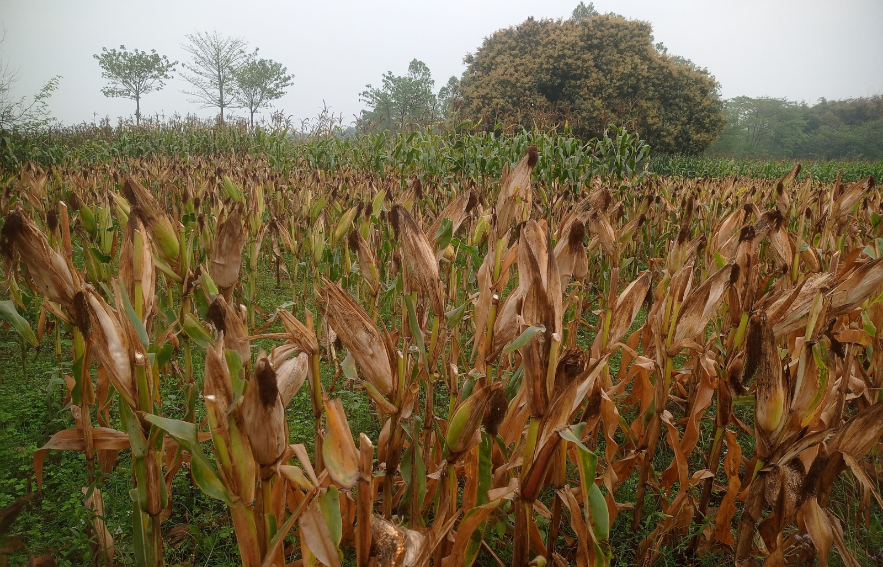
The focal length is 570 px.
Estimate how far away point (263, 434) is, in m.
0.792
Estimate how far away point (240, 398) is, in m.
0.781
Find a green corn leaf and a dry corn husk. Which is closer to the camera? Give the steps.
Green corn leaf: at (197, 456), depth ≈ 77.9 cm
Dry corn husk: at (538, 310), depth ≈ 92.9 cm
Comparison: 77.9 < 92.9
Answer: green corn leaf
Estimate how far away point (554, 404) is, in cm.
92.0
